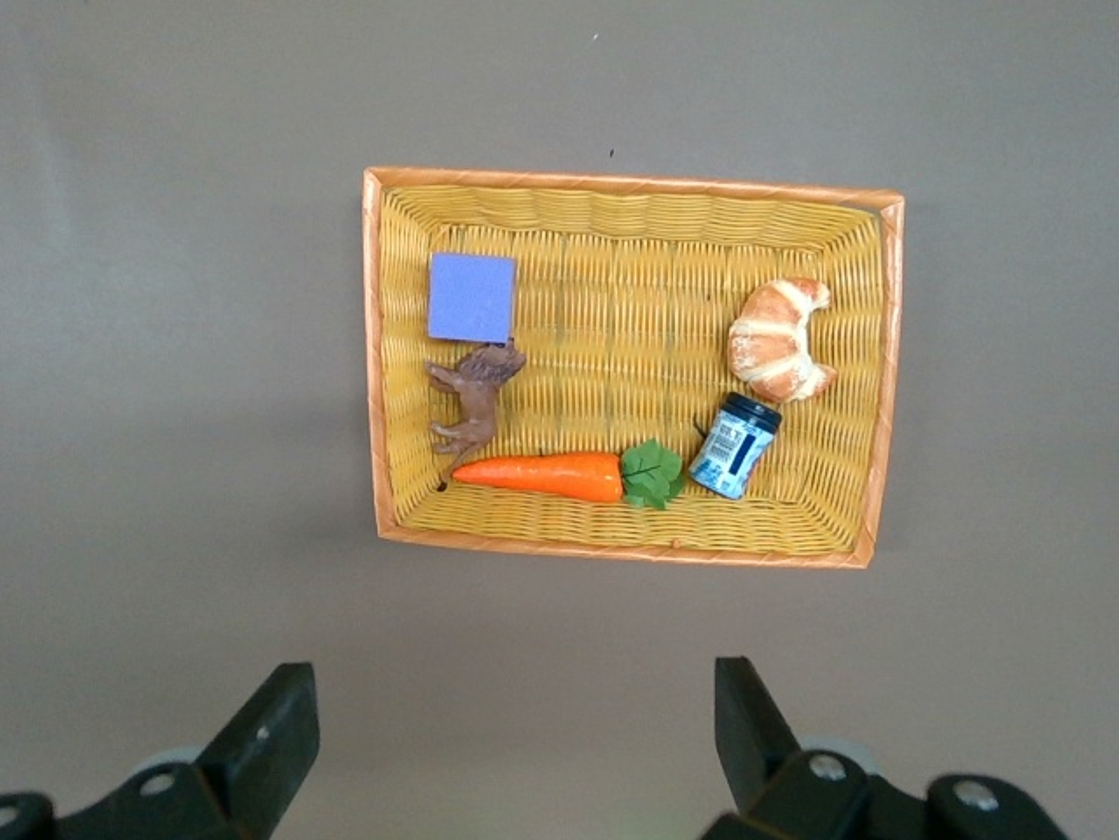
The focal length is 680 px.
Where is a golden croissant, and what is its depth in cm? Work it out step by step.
Pixel: (766, 350)
Edge pixels: (775, 281), (785, 399)
Span in pixels = √((785 - 775)² + (399 - 281)²) = 118 px
Physical span ≈ 9.2 cm
Distance from the camera = focal length · physical span / span in pixels = 680 · 9.2 / 118 = 53.0 cm
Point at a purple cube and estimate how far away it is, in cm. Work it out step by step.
Pixel: (472, 287)
Edge pixels: (468, 339), (473, 255)
Span in pixels = √((473 - 468)² + (339 - 255)²) = 84 px
Physical span ≈ 6.0 cm
Distance from the camera = focal length · physical span / span in pixels = 680 · 6.0 / 84 = 48.6 cm
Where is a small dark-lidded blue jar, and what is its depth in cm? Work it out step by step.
Pixel: (743, 429)
Edge pixels: (712, 488), (757, 403)
Span in pixels = √((757 - 712)² + (488 - 403)²) = 96 px
Physical span ≈ 7.5 cm
Distance from the camera = focal length · physical span / span in pixels = 680 · 7.5 / 96 = 53.1 cm
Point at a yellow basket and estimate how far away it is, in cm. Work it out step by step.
Pixel: (639, 270)
Edge pixels: (367, 357), (895, 380)
Span in pixels = √((895 - 367)² + (380 - 357)²) = 529 px
Physical span ≈ 39.3 cm
Distance from the camera = focal length · physical span / span in pixels = 680 · 39.3 / 529 = 50.5 cm
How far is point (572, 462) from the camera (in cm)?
55.6
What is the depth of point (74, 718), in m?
0.63
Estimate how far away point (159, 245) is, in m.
0.56
